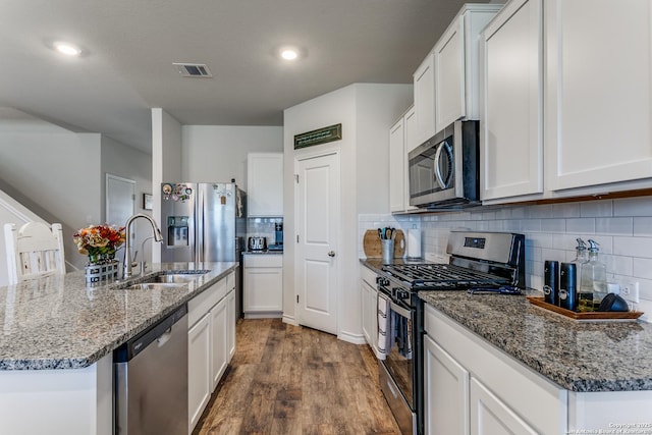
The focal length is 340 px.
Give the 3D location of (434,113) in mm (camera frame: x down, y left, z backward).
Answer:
(-623, -651, -2066)

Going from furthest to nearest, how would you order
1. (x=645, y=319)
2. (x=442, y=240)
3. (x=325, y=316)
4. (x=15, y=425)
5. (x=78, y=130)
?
(x=78, y=130)
(x=325, y=316)
(x=442, y=240)
(x=645, y=319)
(x=15, y=425)

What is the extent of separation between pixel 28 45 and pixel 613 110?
3.66 meters

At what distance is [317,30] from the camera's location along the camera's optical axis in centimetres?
248

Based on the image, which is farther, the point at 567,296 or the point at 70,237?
the point at 70,237

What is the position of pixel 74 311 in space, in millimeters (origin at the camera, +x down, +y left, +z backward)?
(371, 994, -1364)

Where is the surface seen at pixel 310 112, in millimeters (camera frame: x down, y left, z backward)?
(-1193, 180, -3920)

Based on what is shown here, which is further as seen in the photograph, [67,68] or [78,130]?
[78,130]

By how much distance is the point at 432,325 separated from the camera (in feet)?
5.16

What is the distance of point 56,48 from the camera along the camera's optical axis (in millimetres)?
2705

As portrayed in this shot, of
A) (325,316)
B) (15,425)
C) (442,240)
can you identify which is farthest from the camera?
(325,316)

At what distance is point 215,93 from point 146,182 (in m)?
4.39

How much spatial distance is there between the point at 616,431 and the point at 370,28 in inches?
99.0

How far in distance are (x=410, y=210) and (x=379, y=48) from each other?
133 cm

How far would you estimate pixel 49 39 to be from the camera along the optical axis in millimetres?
2568

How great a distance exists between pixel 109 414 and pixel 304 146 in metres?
3.21

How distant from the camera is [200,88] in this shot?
11.6ft

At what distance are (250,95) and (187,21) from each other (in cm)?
139

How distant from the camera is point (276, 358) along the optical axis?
3053 mm

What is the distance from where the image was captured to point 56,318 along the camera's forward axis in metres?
1.26

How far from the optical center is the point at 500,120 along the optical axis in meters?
1.49

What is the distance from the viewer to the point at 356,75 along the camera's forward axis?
10.8ft
